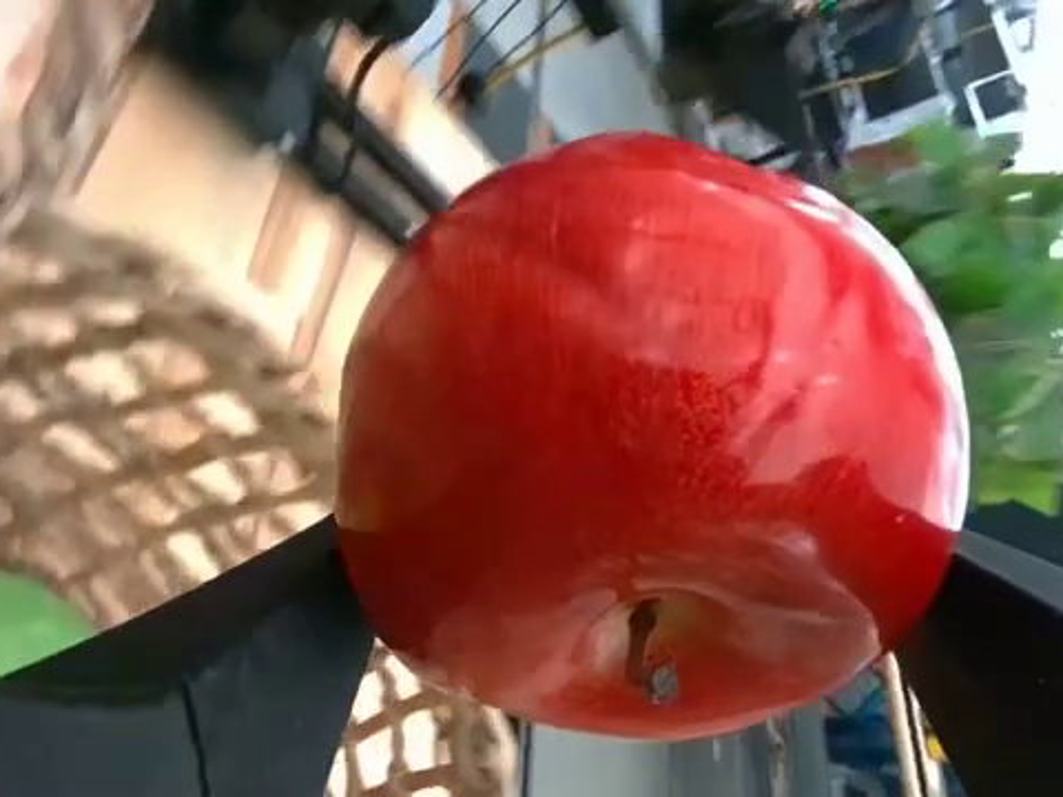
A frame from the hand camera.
### teleop here, will the red fruit fit between the pads at 0.03 meters open? True or false?
False

### How far from the camera would you say the red fruit is? A rough figure will do.
0.07 meters

